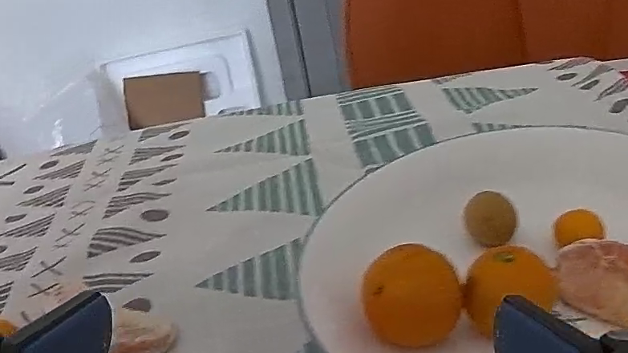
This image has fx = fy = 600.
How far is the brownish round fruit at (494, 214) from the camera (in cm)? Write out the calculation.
Physical span ~ 2.5 cm
Endpoints: (472, 237), (509, 200)
Span in pixels = sqrt((509 - 472)**2 + (237 - 200)**2) = 52 px
Depth = focal length * physical span / span in pixels = 600 * 2.5 / 52 = 28.8 cm
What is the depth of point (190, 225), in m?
0.36
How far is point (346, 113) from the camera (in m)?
0.48
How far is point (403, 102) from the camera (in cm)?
48.0
